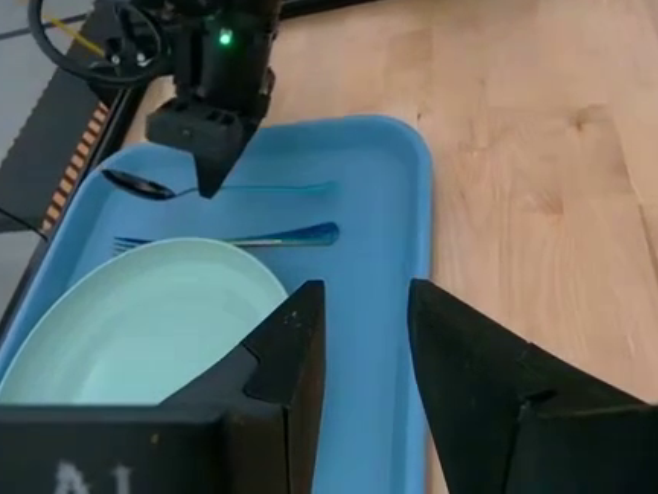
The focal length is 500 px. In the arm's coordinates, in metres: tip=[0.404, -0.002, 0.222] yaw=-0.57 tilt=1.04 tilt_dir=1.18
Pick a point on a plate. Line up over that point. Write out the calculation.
Plate: at (169, 304)
Where the gripper would land: (456, 492)
Offset right in the image ≈ -0.210 m
Offset up in the image ≈ 0.148 m
Image right, in the arm's axes = (cos(yaw), sin(yaw)) = (cos(-0.57), sin(-0.57)) = (0.842, -0.540)
Image up, in the arm's axes = (-sin(yaw), cos(yaw)) = (0.540, 0.842)
Move = offset right × image right + offset up × image up = -0.210 × (0.842, -0.540) + 0.148 × (0.540, 0.842) = (-0.097, 0.238) m
Target = tip + move = (0.404, -0.002) + (-0.097, 0.238) = (0.307, 0.236) m
Distance to move = √((-0.097)² + 0.238²) = 0.257 m
Already lined up (within 0.02 m)? 0.257 ≥ 0.02, so no
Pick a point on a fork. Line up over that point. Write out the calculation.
Fork: at (317, 235)
Where the gripper would land: (456, 492)
Offset right in the image ≈ -0.081 m
Offset up in the image ≈ 0.189 m
Image right, in the arm's axes = (cos(yaw), sin(yaw)) = (cos(-0.57), sin(-0.57)) = (0.842, -0.540)
Image up, in the arm's axes = (-sin(yaw), cos(yaw)) = (0.540, 0.842)
Move = offset right × image right + offset up × image up = -0.081 × (0.842, -0.540) + 0.189 × (0.540, 0.842) = (0.034, 0.203) m
Target = tip + move = (0.404, -0.002) + (0.034, 0.203) = (0.438, 0.201) m
Distance to move = √(0.034² + 0.203²) = 0.206 m
Already lined up (within 0.02 m)? 0.206 ≥ 0.02, so no
